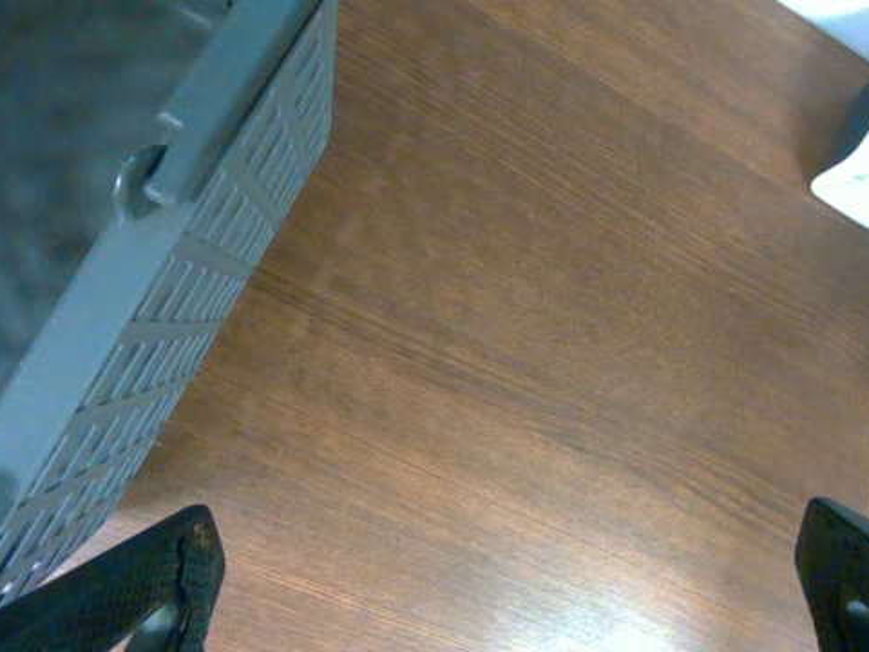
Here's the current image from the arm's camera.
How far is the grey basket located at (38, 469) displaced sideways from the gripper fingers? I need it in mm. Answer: 120 millimetres to the left.
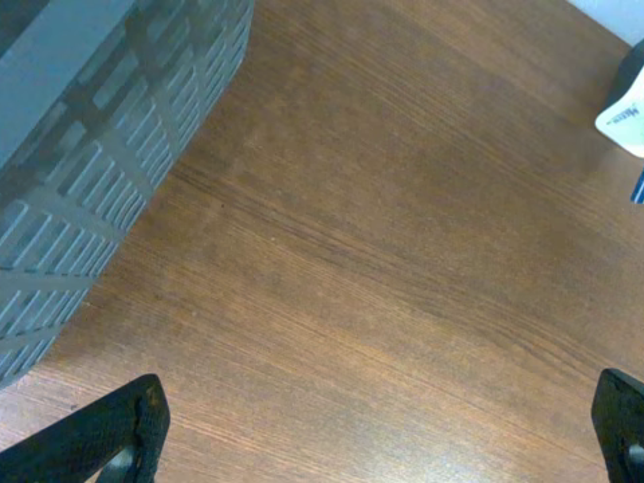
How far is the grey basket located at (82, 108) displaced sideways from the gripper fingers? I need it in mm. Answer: 112 millimetres to the left.
